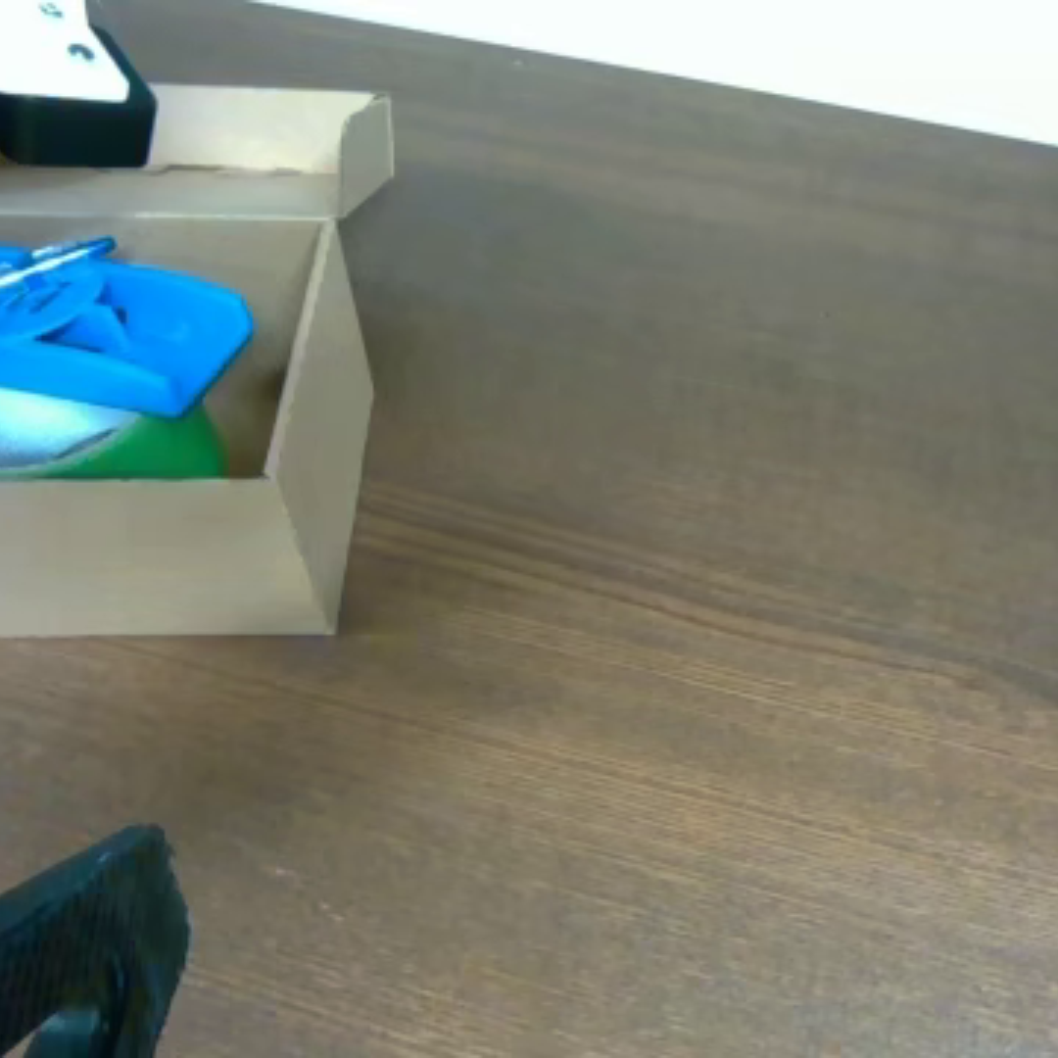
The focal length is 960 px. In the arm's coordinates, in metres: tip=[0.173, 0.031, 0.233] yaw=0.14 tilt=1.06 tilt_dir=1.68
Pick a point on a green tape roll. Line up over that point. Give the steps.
Green tape roll: pixel (16, 436)
Spot straight below the gripper: below the image
Error right in the image ≈ -0.216 m
Error up in the image ≈ 0.196 m
Image right, in the arm's axes = (cos(yaw), sin(yaw)) = (cos(0.14), sin(0.14)) = (0.990, 0.140)
Image up, in the arm's axes = (-sin(yaw), cos(yaw)) = (-0.140, 0.990)
Move = error right × image right + error up × image up = -0.216 × (0.990, 0.140) + 0.196 × (-0.140, 0.990) = (-0.241, 0.164) m
New position = tip + move = (0.173, 0.031) + (-0.241, 0.164) = (-0.068, 0.195) m
Length of the move = √((-0.241)² + 0.164²) = 0.292 m
Lined up before the move (within 0.02 m)? 0.292 ≥ 0.02, so no
